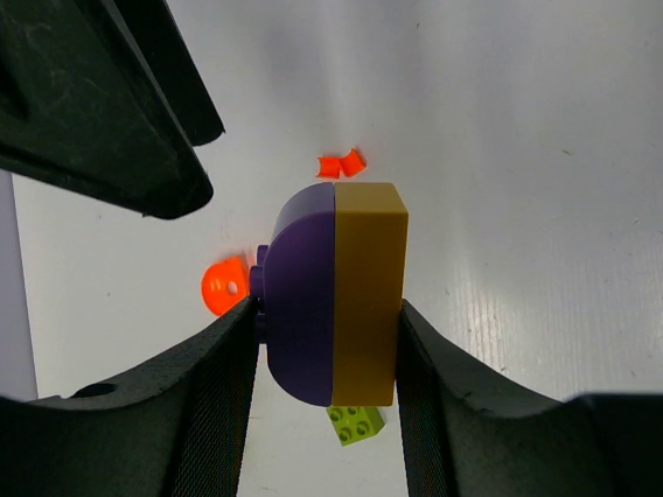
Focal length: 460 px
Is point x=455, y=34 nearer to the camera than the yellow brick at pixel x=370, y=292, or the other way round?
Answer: yellow brick at pixel x=370, y=292
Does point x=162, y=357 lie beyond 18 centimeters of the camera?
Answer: no
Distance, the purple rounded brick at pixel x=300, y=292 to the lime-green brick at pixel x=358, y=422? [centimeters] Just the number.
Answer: 24.1
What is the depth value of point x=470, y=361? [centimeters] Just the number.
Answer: 9.3
